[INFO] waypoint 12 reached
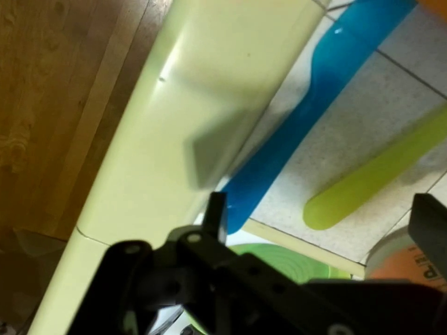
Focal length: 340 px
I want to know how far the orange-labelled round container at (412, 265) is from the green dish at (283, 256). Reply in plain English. 20.3 cm
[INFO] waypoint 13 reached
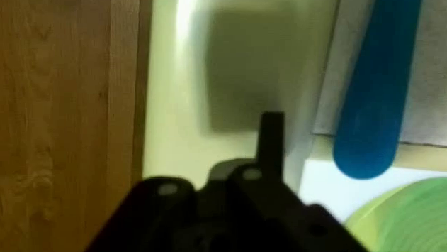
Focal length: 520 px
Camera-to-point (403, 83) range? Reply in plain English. It's roughly 16.5 cm from the lens.
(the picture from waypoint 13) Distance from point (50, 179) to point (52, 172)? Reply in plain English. roughly 2.0 cm
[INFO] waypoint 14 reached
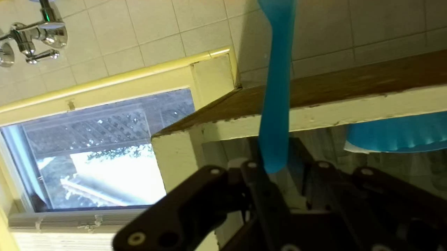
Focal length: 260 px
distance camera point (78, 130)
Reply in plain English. Approximately 79.2 cm.
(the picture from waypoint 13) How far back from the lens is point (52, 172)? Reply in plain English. About 127.1 cm.
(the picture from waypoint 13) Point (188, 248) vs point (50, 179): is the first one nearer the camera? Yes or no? yes
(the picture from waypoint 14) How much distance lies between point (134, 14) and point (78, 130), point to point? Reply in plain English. Around 42.4 cm.
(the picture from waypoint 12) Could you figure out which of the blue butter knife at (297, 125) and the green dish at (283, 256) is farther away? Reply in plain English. The more distant is the green dish.
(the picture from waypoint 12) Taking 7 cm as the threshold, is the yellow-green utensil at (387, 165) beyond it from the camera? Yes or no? yes
